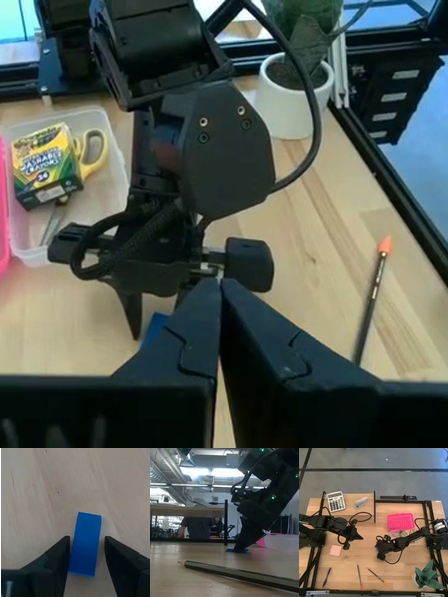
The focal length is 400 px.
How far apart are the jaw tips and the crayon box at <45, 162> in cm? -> 40.8 cm
